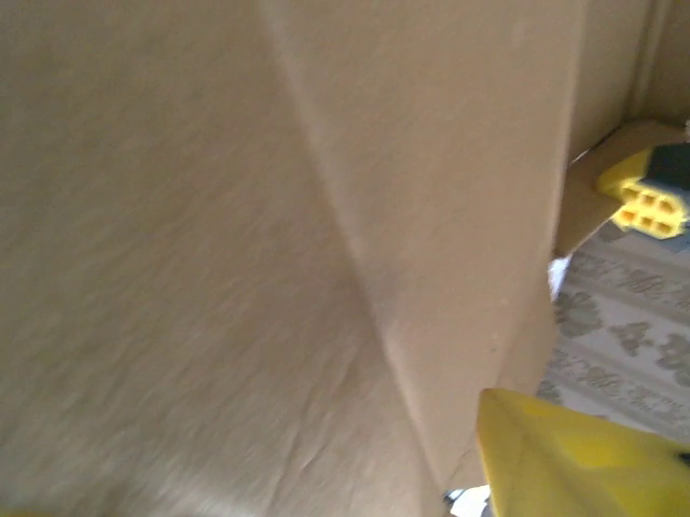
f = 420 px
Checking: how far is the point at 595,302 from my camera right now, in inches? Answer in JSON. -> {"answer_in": 22.1}
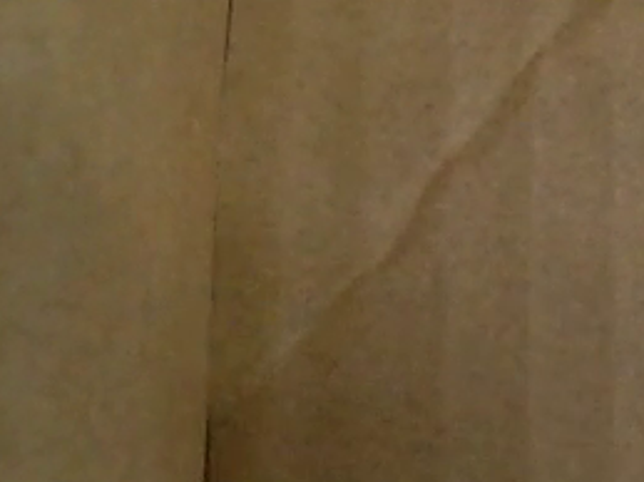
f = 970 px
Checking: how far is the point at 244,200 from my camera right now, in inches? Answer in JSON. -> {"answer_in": 3.0}
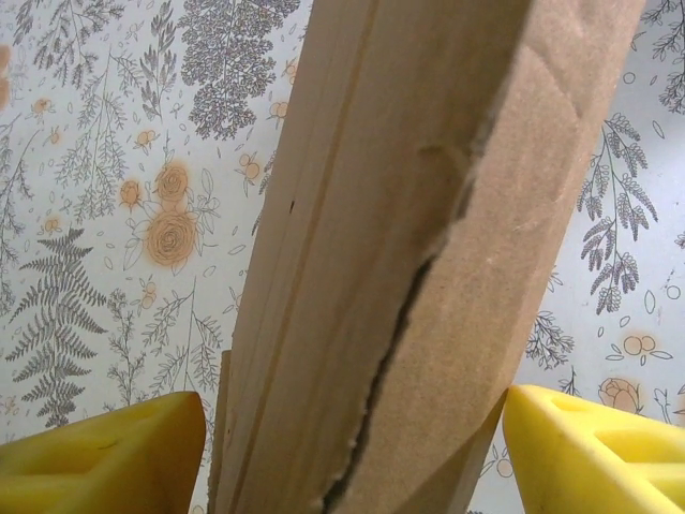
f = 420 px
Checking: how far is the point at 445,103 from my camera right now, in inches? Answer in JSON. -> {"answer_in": 2.6}
